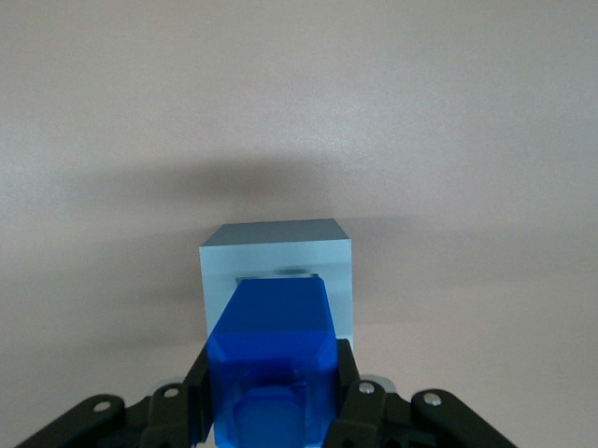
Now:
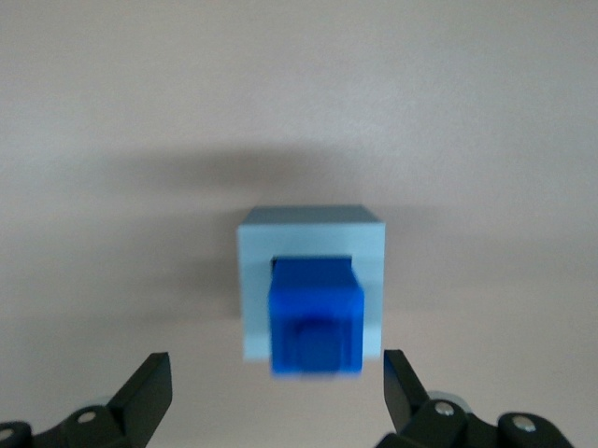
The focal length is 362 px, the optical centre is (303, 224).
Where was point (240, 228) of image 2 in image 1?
[202, 249]
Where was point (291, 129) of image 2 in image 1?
[256, 146]
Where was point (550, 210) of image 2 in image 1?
[520, 214]
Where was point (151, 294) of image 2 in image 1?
[121, 322]
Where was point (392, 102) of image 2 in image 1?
[356, 114]
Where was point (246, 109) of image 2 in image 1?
[208, 129]
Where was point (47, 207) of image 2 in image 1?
[6, 238]
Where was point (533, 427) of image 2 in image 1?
on the gripper
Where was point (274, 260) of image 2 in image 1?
[238, 281]
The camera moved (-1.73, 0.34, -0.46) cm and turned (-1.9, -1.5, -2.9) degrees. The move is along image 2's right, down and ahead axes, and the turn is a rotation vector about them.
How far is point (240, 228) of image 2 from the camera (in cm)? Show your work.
Same point in image 1: (202, 249)
Lens distortion: small
Without the rotation = (202, 249) rotated by (1.9, 1.5, 2.9) degrees = (211, 232)
Disparity in x = 211 - 240 = -29 px
Pixels from centre = 211 - 303 = -92 px
Depth = (focal length * move right - pixels from centre * move ahead) / disparity = (362 * (-1.73) - (-92) * (-0.46)) / (-29) = (-626.26 - 42.32) / (-29) = -668.58 / (-29) = 23.1 cm
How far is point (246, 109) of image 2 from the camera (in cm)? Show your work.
Same point in image 1: (208, 129)
Lens distortion: small
Without the rotation = (208, 129) rotated by (1.9, 1.5, 2.9) degrees = (222, 112)
Disparity in x = 222 - 246 = -24 px
Pixels from centre = 222 - 303 = -81 px
Depth = (focal length * move right - pixels from centre * move ahead) / disparity = (362 * (-1.73) - (-81) * (-0.46)) / (-24) = (-626.26 - 37.26) / (-24) = -663.52 / (-24) = 27.6 cm
